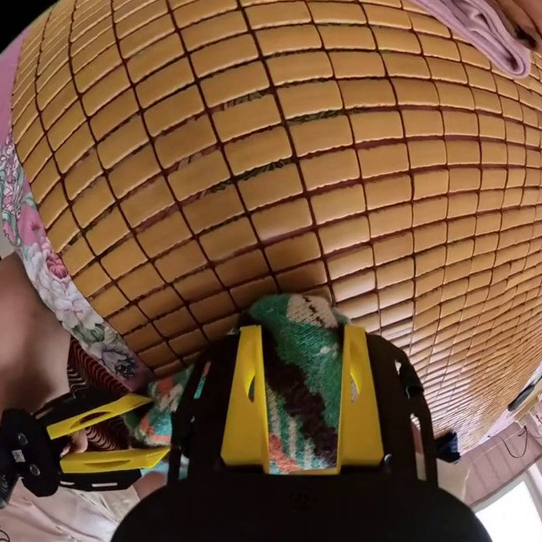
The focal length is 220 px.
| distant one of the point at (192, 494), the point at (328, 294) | The point at (328, 294). |
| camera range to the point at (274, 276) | 0.15 m. |
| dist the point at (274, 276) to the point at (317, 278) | 0.03 m. |
